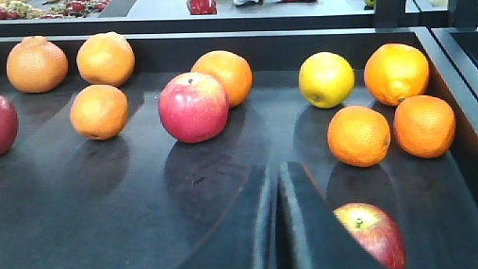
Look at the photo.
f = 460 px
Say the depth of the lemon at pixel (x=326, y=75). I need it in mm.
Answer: 679 mm
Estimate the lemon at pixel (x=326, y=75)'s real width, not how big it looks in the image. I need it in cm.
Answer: 8.2 cm
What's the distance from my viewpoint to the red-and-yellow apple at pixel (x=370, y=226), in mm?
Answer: 374 mm
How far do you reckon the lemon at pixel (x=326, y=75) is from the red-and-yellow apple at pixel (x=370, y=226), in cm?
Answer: 32.8 cm
